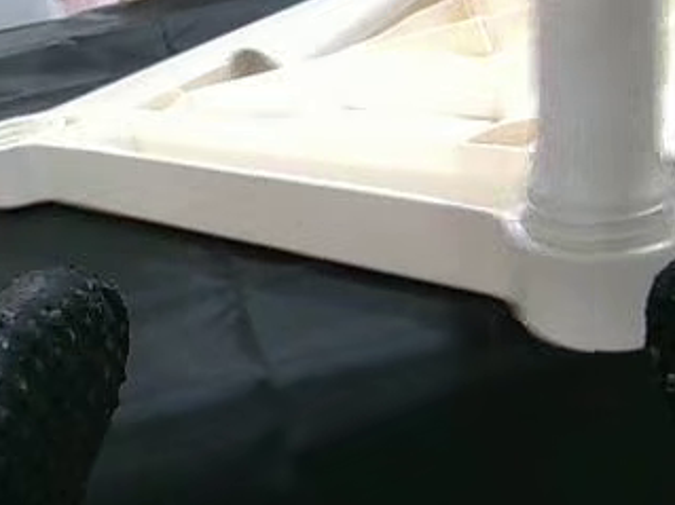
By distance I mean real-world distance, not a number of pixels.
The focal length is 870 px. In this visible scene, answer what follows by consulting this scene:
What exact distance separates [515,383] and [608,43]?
0.307 ft

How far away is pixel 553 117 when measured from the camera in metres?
0.232

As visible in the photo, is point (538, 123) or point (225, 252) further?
point (225, 252)

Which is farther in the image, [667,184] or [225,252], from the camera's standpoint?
[225,252]

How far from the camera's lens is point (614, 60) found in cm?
21.6

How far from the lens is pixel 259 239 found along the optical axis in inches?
12.92

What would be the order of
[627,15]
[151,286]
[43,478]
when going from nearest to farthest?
[43,478]
[627,15]
[151,286]

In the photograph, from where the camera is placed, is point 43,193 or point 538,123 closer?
point 538,123

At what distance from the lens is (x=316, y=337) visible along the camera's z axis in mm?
277

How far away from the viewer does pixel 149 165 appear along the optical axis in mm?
361

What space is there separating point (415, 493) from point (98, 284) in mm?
162

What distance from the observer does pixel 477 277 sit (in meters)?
0.272

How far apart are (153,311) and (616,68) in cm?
17.3

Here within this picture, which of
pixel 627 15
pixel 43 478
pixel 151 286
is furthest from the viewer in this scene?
pixel 151 286

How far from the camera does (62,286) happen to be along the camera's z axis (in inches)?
3.65

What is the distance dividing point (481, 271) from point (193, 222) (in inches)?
5.19

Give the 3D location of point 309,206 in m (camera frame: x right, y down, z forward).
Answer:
(-0.010, -0.017, 0.307)

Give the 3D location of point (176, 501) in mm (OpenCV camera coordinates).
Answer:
(-44, 68, 240)

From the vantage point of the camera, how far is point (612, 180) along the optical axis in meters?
0.230

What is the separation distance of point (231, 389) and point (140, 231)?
0.432 ft

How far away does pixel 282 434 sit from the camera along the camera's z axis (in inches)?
9.79

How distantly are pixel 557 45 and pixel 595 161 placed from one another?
0.033 m

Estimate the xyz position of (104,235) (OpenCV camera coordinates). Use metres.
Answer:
(-0.101, -0.008, 0.375)
